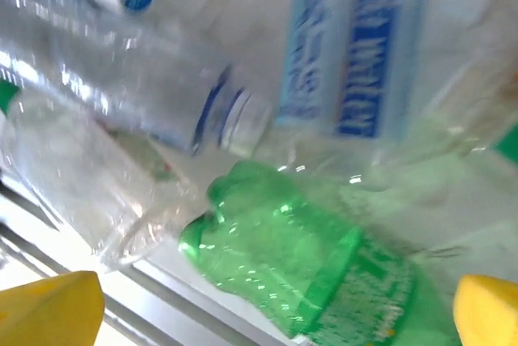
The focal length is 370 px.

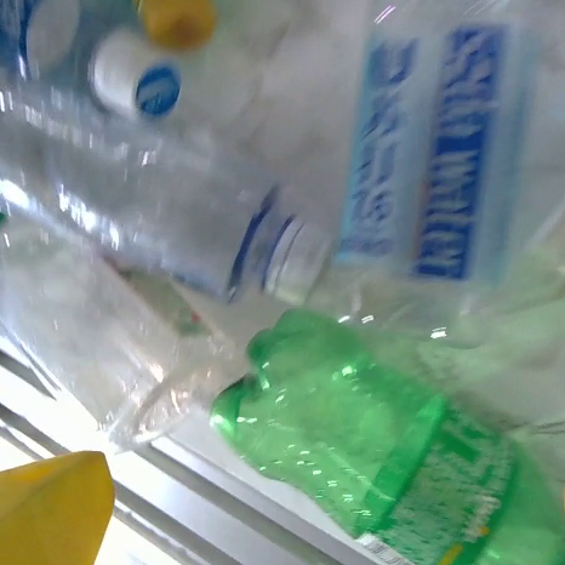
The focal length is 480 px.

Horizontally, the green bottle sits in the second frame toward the right.
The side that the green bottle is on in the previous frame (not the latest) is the right.
